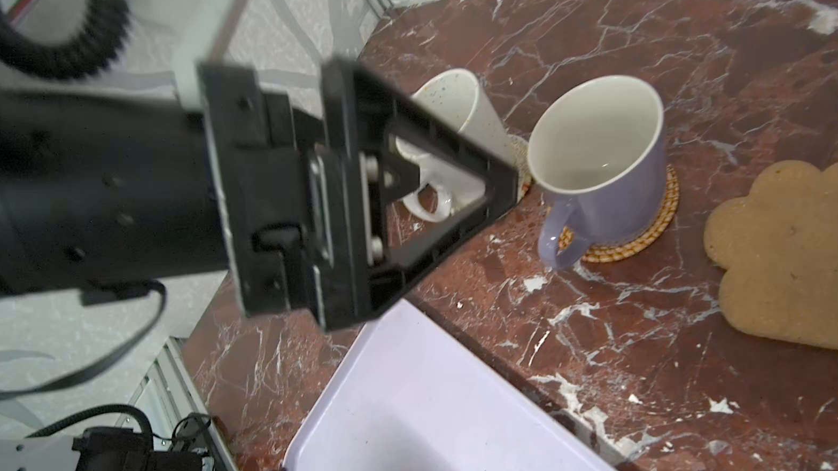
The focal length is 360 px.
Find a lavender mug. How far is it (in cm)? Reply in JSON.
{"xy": [614, 128], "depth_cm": 28.2}
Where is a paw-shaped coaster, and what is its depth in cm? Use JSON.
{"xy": [828, 246], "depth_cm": 22.5}
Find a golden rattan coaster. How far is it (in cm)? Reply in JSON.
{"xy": [600, 253], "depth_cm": 30.1}
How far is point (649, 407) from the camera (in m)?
0.25
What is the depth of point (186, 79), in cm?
11.1
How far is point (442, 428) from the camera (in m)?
0.32
